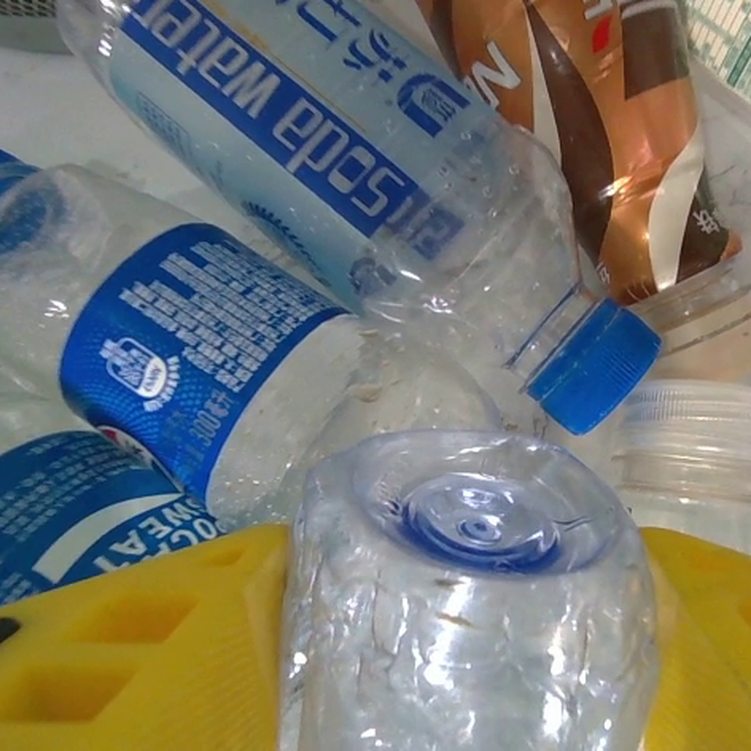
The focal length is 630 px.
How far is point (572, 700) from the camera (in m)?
0.075
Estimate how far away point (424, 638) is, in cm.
7.3
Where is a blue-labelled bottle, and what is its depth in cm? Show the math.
Position in the image: (420, 206)
Opposite edges: (294, 254), (443, 68)
Span in pixels = sqrt((443 - 294)^2 + (254 - 68)^2) = 238 px
Real span ≈ 5.4 cm
Distance from the camera = focal length * real span / span in pixels = 630 * 5.4 / 238 = 14.3 cm
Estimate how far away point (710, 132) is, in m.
0.194
